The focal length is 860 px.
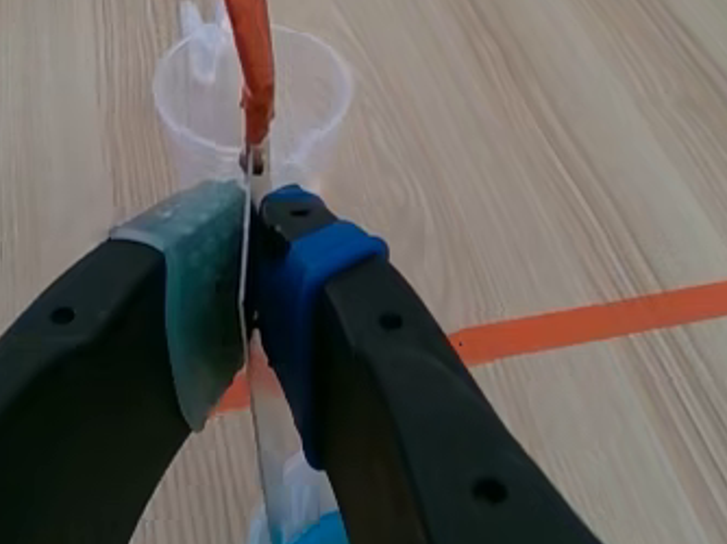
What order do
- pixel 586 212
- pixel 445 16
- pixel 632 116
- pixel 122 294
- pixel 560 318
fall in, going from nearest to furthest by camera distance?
pixel 122 294, pixel 560 318, pixel 586 212, pixel 632 116, pixel 445 16

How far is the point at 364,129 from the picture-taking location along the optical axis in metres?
0.510

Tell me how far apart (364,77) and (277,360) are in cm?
44.5

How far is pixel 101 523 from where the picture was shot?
0.093 meters

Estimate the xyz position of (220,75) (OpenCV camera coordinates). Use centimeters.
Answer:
(-7.3, -10.0, 42.5)

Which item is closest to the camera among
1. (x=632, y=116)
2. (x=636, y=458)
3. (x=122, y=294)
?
(x=122, y=294)

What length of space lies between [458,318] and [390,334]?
0.350 m

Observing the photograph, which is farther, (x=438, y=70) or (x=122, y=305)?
(x=438, y=70)

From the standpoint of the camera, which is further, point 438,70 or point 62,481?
point 438,70

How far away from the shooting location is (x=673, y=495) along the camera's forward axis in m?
0.389

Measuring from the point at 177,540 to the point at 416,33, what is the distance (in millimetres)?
360

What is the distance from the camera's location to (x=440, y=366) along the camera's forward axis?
83 millimetres

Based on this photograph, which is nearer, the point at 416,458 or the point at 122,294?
the point at 416,458

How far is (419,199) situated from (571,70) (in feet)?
0.513

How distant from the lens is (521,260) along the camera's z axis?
45.9 centimetres

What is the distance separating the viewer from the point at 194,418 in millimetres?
115

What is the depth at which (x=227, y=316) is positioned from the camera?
121 mm

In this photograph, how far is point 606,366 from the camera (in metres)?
0.424

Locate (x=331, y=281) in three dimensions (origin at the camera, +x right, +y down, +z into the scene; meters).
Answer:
(-0.004, 0.001, 0.098)

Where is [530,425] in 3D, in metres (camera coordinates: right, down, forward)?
(0.077, 0.070, 0.404)

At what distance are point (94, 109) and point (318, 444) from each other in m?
0.443

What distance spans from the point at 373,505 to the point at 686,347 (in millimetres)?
386

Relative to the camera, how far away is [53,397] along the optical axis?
3.11 inches
